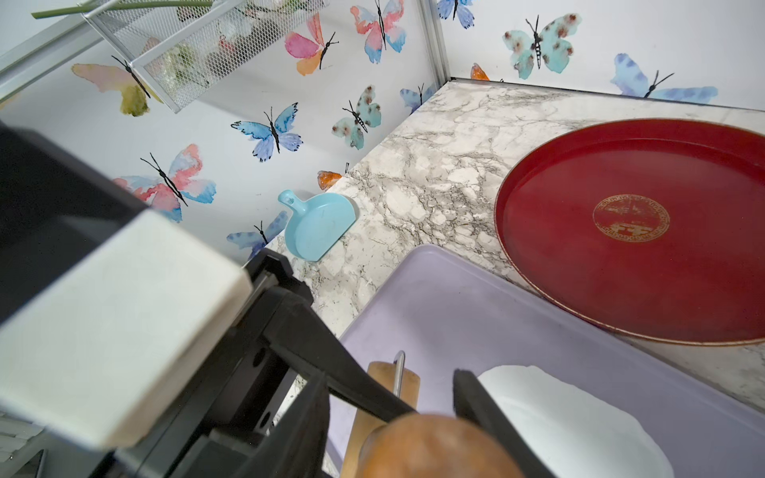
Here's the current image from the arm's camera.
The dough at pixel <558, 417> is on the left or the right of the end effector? right
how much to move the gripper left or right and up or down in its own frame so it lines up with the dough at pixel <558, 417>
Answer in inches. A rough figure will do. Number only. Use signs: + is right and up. 6, -6
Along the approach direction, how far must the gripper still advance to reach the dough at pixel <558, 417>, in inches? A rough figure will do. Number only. 4
